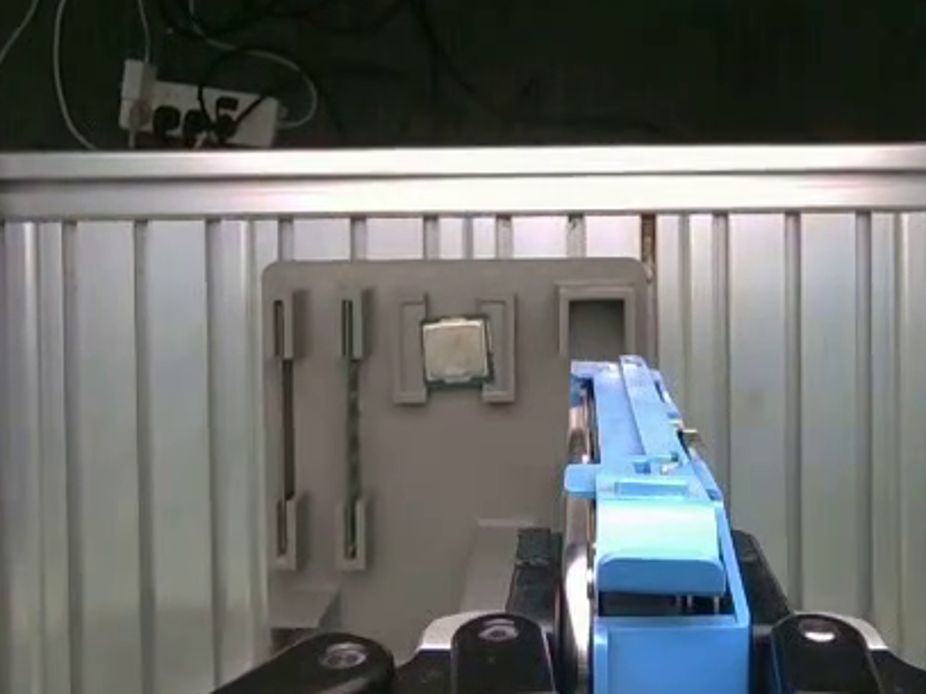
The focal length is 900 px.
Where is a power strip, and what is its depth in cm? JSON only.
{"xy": [160, 108], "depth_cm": 128.7}
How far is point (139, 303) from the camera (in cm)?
49.4
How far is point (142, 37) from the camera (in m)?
1.321
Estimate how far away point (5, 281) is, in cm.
49.2
